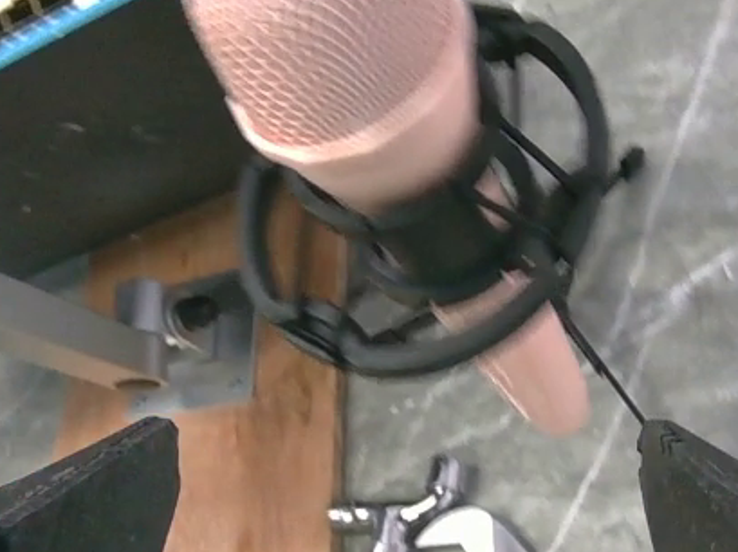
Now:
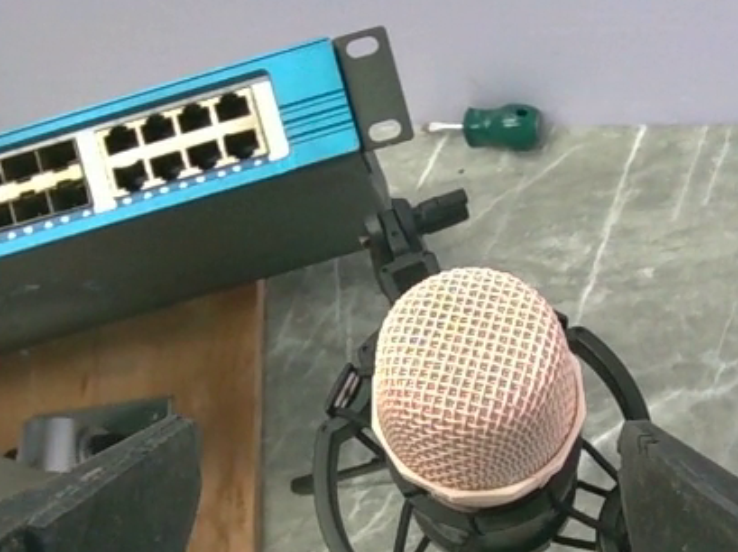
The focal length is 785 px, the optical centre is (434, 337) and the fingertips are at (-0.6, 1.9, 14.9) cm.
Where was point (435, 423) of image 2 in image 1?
[258, 44]
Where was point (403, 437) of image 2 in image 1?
[250, 89]
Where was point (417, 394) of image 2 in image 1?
[233, 10]
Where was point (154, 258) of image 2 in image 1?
[183, 89]
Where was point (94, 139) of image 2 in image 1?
out of view
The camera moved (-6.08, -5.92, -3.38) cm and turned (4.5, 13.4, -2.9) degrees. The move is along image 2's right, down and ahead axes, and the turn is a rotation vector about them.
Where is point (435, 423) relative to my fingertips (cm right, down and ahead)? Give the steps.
Same point in image 1: (258, 44)
Lens distortion: small
Corrected for the turn = (258, 44) rotated by (-4.5, -13.4, 2.9) degrees = (74, 78)
Shift in x = 74 - 435 = -361 px
Pixels from centre = 74 - 434 = -360 px
Depth = (focal length * move right - pixels from centre * move ahead) / shift = (785 * (-6.08) - (-360) * (-3.38)) / (-361) = (-4772.8 - 1216.8) / (-361) = -5989.6 / (-361) = 16.6 cm
Right of the camera = (x - centre x) * depth / focal length = (435 - 434) * 16.6 / 785 = 0.0 cm
Down from the camera = (y - centre y) * depth / focal length = (423 - 337) * 16.6 / 785 = 1.8 cm
From the fingertips = (right, down, depth) - fingertips = (0.0, 1.8, 16.6) - (-0.6, 1.9, 14.9) = (0.6, -0.1, 1.7) cm
Would the fingertips close on that exact spot? maybe
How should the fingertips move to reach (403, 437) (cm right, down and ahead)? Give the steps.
Same point in image 1: (250, 89)
Lens distortion: small
Corrected for the turn = (250, 89) rotated by (-4.5, -13.4, 2.9) degrees = (61, 123)
Shift in x = 61 - 403 = -342 px
Pixels from centre = 61 - 434 = -373 px
Depth = (focal length * move right - pixels from centre * move ahead) / shift = (785 * (-6.08) - (-373) * (-3.38)) / (-342) = (-4772.8 - 1260.74) / (-342) = -6033.54 / (-342) = 17.6 cm
Right of the camera = (x - centre x) * depth / focal length = (403 - 434) * 17.6 / 785 = -0.7 cm
Down from the camera = (y - centre y) * depth / focal length = (437 - 337) * 17.6 / 785 = 2.2 cm
From the fingertips = (right, down, depth) - fingertips = (-0.7, 2.2, 17.6) - (-0.6, 1.9, 14.9) = (-0.1, 0.3, 2.7) cm
Would the fingertips close on that exact spot? no
